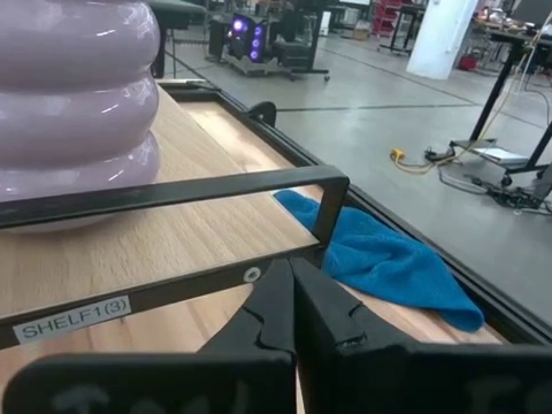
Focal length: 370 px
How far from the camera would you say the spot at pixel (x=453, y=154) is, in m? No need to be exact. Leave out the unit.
3.34
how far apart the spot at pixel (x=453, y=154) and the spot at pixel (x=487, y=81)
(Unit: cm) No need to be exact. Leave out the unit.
350
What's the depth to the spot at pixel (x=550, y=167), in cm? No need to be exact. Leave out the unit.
284
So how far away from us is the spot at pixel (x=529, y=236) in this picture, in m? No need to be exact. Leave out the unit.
2.48
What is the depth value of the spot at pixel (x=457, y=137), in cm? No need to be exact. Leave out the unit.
401
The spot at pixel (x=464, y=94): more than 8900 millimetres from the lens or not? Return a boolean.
false
